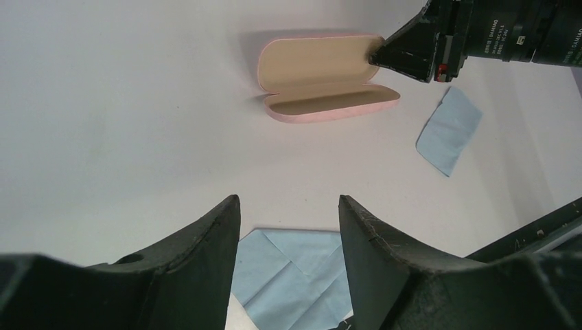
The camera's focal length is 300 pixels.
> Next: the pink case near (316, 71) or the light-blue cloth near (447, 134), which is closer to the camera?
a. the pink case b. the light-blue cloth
a
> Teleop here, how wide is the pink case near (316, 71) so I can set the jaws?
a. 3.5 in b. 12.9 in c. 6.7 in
a
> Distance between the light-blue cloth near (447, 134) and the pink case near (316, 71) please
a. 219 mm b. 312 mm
a
